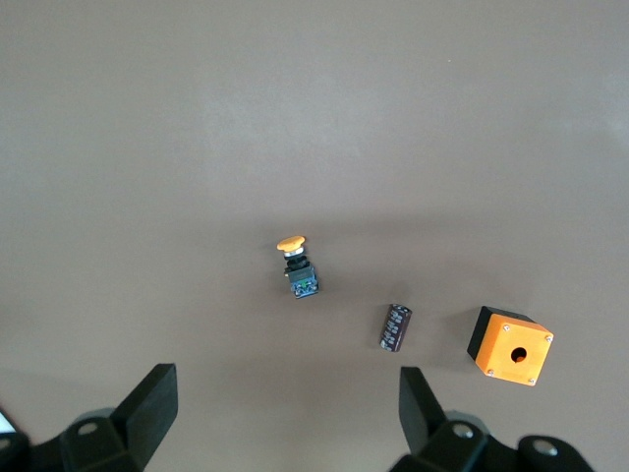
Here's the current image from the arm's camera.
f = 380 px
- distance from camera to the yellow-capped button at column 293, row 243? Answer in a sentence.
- In this image, the depth of the yellow-capped button at column 293, row 243 is roughly 50.3 cm.
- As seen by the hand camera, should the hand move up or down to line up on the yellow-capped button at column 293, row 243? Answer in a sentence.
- To face the yellow-capped button at column 293, row 243 head-on, the arm should shift in its camera frame up.
